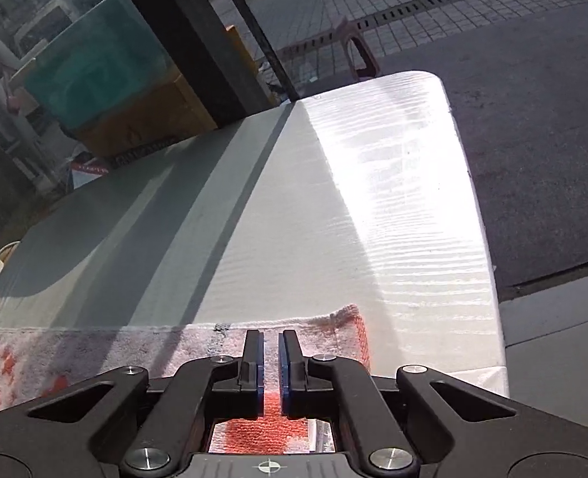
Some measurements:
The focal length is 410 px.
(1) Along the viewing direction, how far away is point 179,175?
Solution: ~0.460 meters
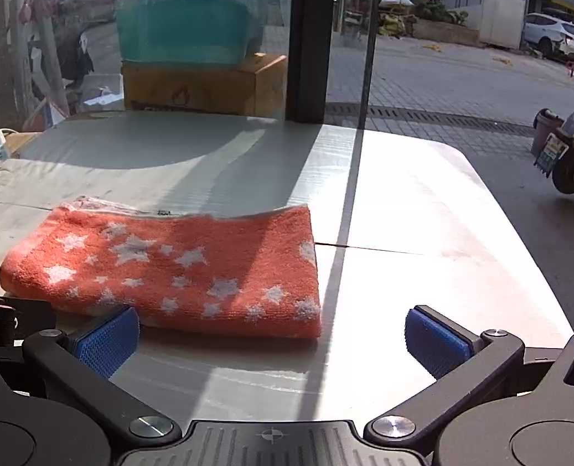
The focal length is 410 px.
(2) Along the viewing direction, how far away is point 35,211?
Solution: ~0.384 meters
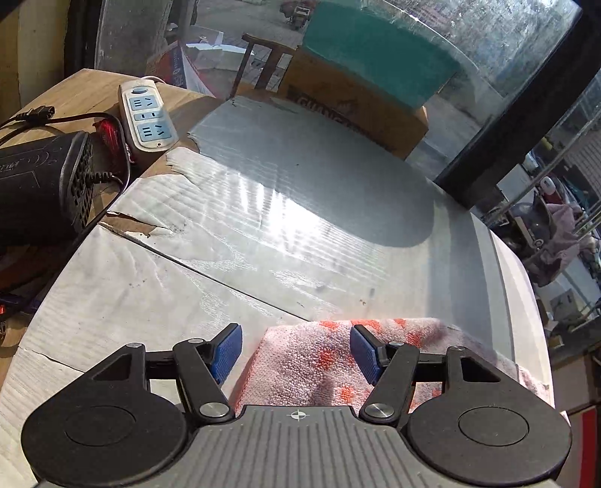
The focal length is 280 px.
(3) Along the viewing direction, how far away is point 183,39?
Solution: ~0.331 meters
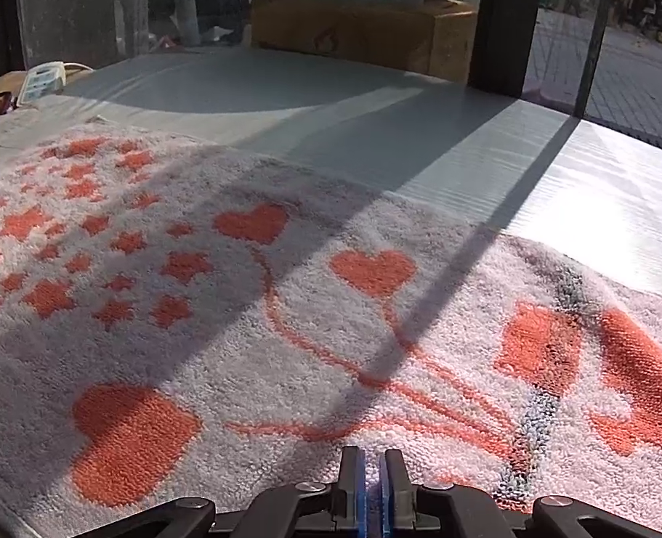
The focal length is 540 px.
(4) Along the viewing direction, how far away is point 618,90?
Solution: ~3.654 meters
